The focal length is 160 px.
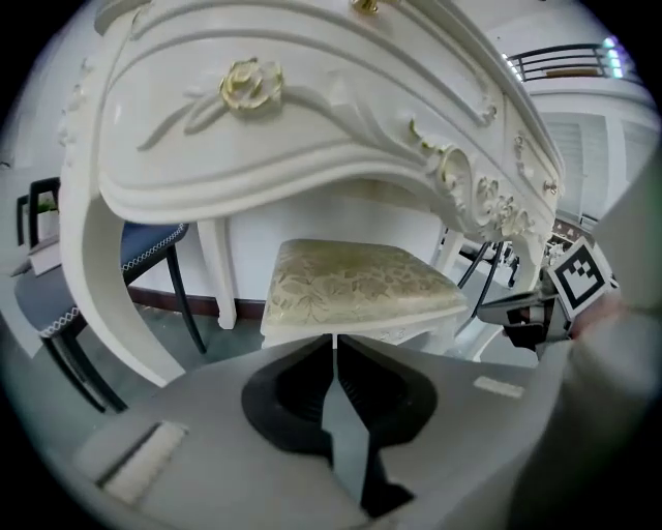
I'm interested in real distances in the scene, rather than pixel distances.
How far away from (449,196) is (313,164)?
109 mm

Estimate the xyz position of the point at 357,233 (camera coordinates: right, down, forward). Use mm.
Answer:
(88, -104, 553)

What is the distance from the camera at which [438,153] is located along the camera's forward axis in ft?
0.27

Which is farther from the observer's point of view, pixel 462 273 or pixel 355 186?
pixel 462 273

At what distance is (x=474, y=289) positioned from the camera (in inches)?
32.68

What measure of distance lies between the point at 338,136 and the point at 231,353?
2.134ft

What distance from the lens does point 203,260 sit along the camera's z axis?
0.45 m

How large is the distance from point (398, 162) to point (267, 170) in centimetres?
7.5

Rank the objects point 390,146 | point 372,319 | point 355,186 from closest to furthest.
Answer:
point 390,146, point 372,319, point 355,186

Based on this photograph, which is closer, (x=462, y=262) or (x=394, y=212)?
(x=394, y=212)

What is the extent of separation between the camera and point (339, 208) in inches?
19.58

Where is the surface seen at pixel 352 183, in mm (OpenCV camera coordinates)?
(61, -250, 464)

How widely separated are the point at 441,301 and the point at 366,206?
0.40 meters

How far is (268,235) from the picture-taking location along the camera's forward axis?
486 mm

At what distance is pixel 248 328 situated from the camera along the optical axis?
55.9 cm

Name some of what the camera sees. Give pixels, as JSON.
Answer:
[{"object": "stool", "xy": [356, 285]}, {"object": "curved white table legs", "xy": [99, 311]}]

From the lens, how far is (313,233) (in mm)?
518

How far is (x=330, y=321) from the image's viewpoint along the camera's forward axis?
16.8cm
